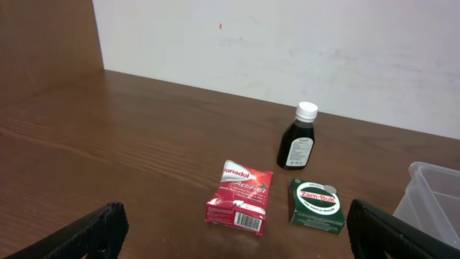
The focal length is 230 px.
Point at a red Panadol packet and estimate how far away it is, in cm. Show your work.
Pixel: (237, 204)
Opposite edges: (232, 226), (248, 169)
Size in the image = √((248 − 232)² + (226 − 169)²) = 59 px
Actual size ≈ 7.5 cm
Depth = focal length × actual size ÷ size in the image = 230 × 7.5 ÷ 59 = 29.2 cm
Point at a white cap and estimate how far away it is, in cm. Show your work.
Pixel: (307, 108)
Opposite edges: (297, 109), (316, 114)
Size in the image = √((316 − 297)² + (114 − 109)²) = 20 px
Actual size ≈ 2.8 cm
Depth = focal length × actual size ÷ size in the image = 230 × 2.8 ÷ 20 = 32.2 cm
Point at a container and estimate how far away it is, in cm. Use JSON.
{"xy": [428, 207], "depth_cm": 20.7}
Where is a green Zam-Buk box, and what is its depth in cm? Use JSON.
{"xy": [315, 208], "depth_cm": 28.7}
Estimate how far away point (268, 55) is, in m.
0.562
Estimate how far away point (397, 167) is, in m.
0.426
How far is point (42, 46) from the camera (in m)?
0.520
